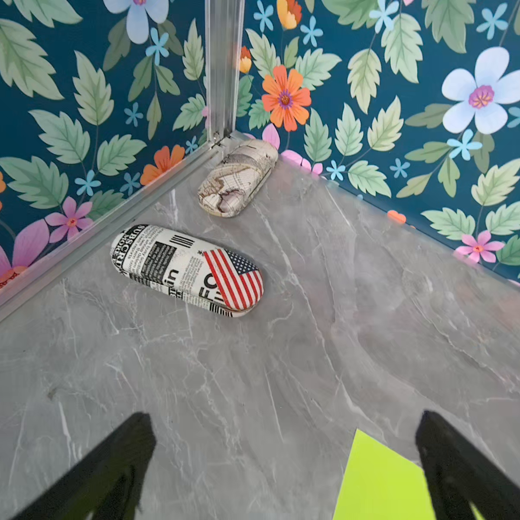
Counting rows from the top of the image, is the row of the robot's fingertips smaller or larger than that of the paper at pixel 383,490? The row number is smaller for the robot's fingertips.
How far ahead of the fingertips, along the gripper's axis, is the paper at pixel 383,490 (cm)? 8.5 cm ahead.
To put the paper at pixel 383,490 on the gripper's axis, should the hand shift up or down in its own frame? The gripper should go down.
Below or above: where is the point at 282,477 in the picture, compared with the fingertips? The point at 282,477 appears below the fingertips in the picture.
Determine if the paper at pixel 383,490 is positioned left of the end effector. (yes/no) No
